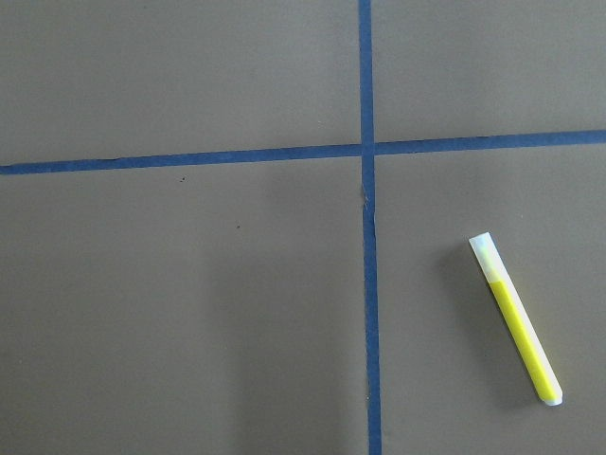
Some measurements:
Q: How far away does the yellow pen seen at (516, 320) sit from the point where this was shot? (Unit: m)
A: Approx. 0.321 m
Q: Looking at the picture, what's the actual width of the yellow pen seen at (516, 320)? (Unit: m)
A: Approx. 0.017 m
